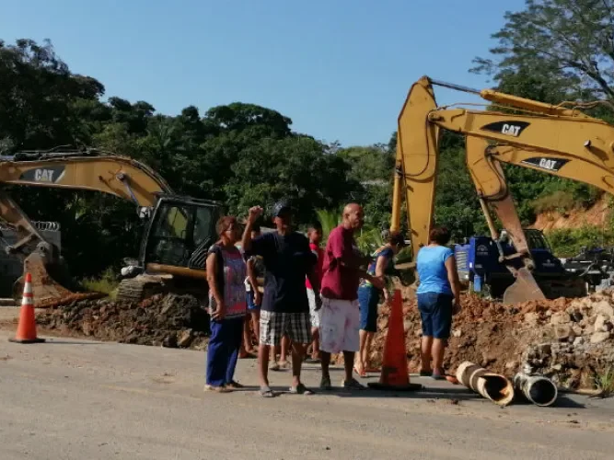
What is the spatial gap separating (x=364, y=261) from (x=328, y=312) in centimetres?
83

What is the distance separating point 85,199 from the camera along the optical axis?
1308 inches

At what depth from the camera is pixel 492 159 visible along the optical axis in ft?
56.6

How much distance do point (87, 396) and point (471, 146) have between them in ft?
37.3

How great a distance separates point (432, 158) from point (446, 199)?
23863mm

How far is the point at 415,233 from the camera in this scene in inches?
634

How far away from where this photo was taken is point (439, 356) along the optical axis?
9549 millimetres

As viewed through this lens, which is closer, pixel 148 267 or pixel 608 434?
pixel 608 434

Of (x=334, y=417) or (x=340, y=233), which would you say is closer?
(x=334, y=417)

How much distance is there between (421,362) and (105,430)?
15.6 ft

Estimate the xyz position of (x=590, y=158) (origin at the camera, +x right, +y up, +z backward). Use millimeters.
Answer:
(5050, 1272, -14915)

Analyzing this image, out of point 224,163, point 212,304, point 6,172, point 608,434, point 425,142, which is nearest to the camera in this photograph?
point 608,434

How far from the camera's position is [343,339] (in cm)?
844

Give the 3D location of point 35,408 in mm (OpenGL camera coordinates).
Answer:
(-2390, -1576, -7200)

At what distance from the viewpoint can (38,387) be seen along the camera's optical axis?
325 inches

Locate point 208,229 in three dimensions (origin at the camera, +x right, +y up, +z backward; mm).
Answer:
(-1999, 9, -16723)

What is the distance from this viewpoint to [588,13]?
3941 centimetres

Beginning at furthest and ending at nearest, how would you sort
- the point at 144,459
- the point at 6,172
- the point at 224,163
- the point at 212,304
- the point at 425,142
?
the point at 224,163
the point at 6,172
the point at 425,142
the point at 212,304
the point at 144,459

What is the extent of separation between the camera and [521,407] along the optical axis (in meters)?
8.05

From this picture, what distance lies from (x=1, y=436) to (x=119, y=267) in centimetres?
2541

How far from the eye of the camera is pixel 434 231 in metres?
9.54

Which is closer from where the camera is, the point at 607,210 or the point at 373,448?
the point at 373,448

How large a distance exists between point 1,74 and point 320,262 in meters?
24.1
